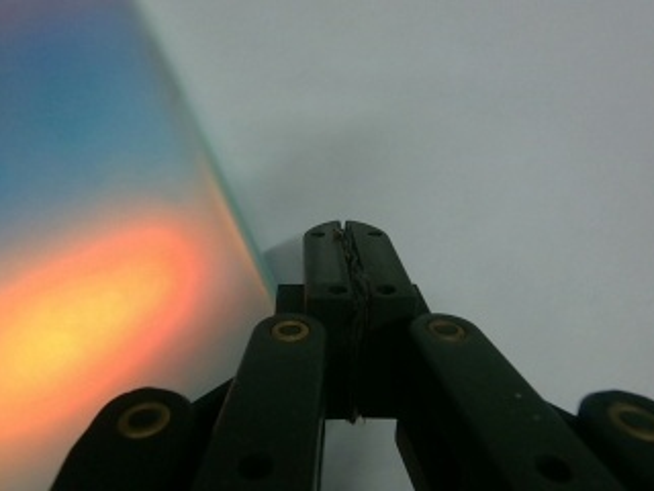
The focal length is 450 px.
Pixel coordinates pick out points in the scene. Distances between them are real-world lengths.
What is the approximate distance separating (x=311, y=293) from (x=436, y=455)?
31 millimetres

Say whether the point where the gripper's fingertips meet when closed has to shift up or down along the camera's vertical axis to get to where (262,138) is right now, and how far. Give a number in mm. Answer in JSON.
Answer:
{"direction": "up", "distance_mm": 38}

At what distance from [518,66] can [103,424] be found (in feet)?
0.512

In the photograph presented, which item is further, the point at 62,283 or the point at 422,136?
the point at 422,136

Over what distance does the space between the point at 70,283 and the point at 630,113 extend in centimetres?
17.4

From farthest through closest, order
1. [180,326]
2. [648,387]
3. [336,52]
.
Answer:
[336,52] → [648,387] → [180,326]

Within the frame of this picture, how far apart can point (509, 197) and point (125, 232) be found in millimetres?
106

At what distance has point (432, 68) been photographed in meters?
0.145

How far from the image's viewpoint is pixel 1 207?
10.9cm

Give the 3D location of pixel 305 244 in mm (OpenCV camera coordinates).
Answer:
(-5, 0, 93)

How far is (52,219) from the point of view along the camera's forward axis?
0.358 feet

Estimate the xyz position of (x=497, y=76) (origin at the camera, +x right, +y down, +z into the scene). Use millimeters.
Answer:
(55, -55, 147)

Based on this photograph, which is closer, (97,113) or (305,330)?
(305,330)

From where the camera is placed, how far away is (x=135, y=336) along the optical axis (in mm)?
89

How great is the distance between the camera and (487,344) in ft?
0.225

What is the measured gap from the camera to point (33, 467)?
3.06 inches

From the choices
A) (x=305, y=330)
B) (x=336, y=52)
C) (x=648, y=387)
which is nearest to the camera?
(x=305, y=330)

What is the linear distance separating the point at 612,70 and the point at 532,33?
0.095 ft

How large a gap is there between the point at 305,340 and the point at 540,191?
0.096 meters

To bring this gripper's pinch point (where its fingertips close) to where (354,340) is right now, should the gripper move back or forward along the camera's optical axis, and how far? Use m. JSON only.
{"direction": "back", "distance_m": 0.037}

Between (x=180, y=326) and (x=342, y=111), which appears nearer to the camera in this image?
(x=180, y=326)

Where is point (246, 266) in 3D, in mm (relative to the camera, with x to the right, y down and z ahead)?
(-21, 5, 111)

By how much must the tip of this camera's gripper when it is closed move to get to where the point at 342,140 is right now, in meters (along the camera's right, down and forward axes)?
(0.002, -0.038, 0.016)

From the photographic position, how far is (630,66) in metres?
0.157

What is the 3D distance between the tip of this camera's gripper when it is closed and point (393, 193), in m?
0.029

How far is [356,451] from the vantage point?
0.098 metres

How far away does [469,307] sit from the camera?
115 mm
